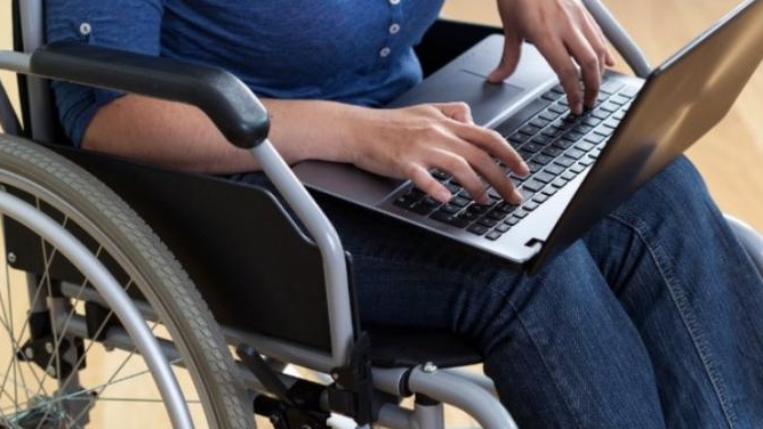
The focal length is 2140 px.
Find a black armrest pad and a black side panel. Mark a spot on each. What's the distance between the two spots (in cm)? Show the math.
Black armrest pad: pixel (160, 83), depth ≈ 191.1 cm
Black side panel: pixel (214, 248), depth ≈ 204.1 cm
Gap across the image ≈ 15.5 cm
Depth gap = 204.1 − 191.1 = 13.0 cm
Total distance = √(gap across the image² + depth gap²) = √(15.5² + 13.0²) = 20.2 cm
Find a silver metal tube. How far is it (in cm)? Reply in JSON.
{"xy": [323, 245], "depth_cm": 191.0}
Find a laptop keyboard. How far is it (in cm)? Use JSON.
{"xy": [543, 155], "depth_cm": 214.7}
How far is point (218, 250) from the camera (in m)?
2.038
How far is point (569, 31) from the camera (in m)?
2.266
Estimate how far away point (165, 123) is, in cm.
205.3
